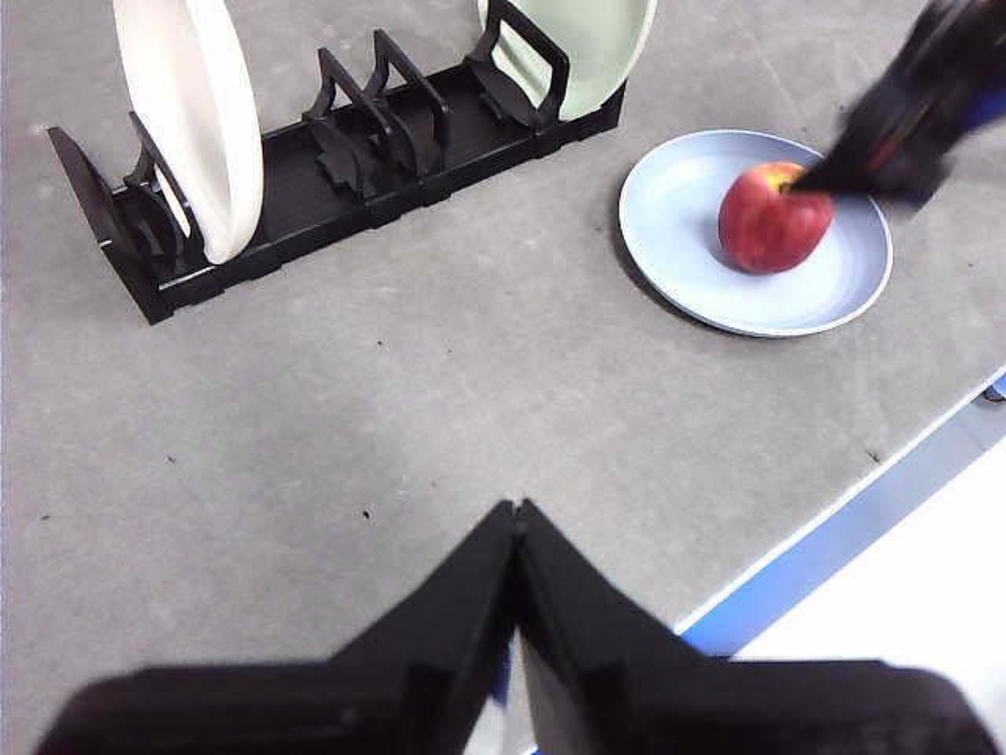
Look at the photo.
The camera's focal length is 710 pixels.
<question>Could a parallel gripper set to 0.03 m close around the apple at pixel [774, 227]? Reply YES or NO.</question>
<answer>NO</answer>
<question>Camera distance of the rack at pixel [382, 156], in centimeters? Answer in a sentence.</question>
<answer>Along the camera's viewing axis, the rack at pixel [382, 156] is 55.0 cm out.</answer>
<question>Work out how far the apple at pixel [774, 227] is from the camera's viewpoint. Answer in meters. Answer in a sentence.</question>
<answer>In this image, the depth of the apple at pixel [774, 227] is roughly 0.480 m.</answer>
